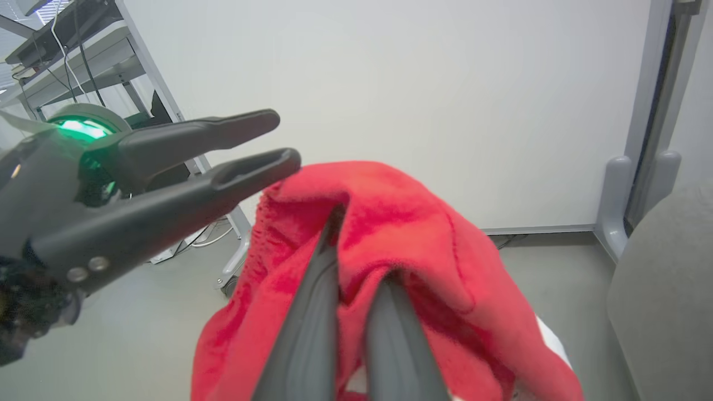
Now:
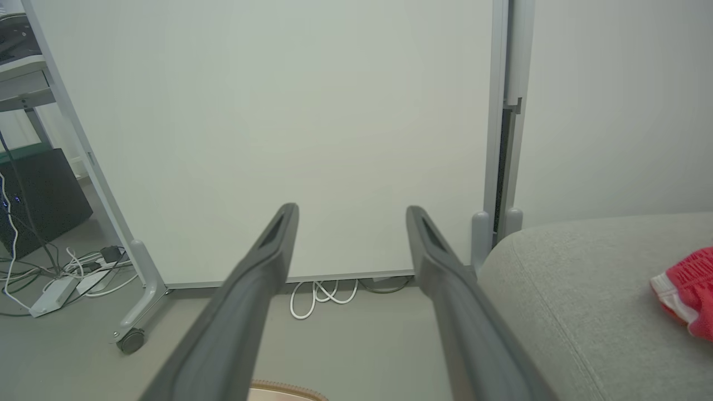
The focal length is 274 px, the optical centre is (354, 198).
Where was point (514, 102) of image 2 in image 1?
[690, 0]
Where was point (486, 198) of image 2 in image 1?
[630, 138]
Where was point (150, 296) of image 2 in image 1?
[245, 247]
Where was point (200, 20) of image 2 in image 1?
out of view
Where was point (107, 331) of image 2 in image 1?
[212, 277]
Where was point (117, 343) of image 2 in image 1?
[221, 289]
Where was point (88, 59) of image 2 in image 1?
[164, 13]
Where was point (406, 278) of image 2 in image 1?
[507, 237]
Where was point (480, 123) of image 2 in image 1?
[635, 32]
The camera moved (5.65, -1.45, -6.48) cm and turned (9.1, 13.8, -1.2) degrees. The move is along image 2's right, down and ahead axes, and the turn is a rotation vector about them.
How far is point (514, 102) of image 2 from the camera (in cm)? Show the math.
In image 1: (690, 0)
Lens distortion: too large to triangulate
Depth ≈ 56.0 cm
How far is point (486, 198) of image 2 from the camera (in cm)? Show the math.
In image 1: (630, 138)
Lens distortion: too large to triangulate
Depth ≈ 65.2 cm
